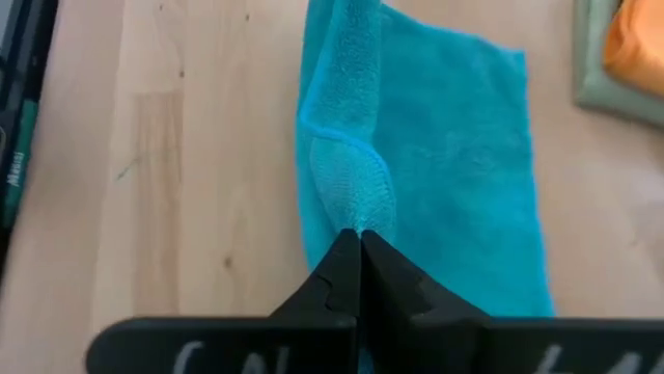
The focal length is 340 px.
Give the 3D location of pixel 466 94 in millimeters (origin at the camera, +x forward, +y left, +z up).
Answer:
(277, -110, 76)

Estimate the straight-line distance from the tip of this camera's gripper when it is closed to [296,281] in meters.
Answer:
0.12

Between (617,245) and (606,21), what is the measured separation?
0.20 metres

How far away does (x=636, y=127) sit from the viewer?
0.29m

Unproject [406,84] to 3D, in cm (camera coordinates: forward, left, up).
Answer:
(27.1, -5.9, 8.2)

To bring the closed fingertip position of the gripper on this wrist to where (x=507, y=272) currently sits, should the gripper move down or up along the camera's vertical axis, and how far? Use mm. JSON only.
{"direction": "down", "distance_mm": 39}

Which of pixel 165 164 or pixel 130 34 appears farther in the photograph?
pixel 130 34

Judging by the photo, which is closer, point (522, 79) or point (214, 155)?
point (214, 155)

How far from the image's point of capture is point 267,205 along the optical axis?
22.8 cm

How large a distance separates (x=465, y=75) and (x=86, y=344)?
321 mm

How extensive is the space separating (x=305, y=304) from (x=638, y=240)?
0.999 ft

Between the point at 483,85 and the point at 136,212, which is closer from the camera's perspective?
the point at 136,212

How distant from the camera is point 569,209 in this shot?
255 mm

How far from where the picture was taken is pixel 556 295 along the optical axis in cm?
23.0

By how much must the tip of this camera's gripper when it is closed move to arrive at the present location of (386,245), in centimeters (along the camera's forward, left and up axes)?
(-1.7, -0.4, 0.3)

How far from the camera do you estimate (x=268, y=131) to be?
0.811ft

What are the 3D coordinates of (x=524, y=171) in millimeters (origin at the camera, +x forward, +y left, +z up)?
(260, -148, 12)

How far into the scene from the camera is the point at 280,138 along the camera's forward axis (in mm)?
246

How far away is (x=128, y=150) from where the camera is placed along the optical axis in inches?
9.03

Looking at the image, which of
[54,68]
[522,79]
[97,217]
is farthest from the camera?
[522,79]

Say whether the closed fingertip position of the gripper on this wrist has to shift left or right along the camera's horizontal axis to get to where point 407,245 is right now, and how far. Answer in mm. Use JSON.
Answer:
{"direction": "right", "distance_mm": 39}

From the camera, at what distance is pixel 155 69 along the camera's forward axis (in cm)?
25.4

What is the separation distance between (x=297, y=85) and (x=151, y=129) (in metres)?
0.11

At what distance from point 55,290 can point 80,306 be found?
0.02 meters

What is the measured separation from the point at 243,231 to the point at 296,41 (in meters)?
0.16

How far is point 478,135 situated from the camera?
0.27m

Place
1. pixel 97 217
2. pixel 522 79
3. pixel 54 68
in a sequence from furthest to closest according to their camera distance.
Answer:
1. pixel 522 79
2. pixel 54 68
3. pixel 97 217
